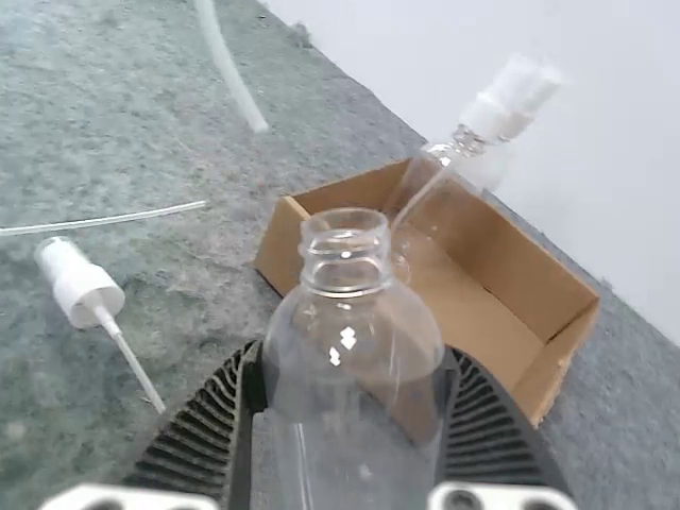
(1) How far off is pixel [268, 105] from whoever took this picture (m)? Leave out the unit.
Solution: 0.400
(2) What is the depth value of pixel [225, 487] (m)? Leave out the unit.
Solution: 0.081
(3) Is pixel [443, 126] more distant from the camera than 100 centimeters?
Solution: nope
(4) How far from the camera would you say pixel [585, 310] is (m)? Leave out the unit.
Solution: 0.299
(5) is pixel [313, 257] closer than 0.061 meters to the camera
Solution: nope
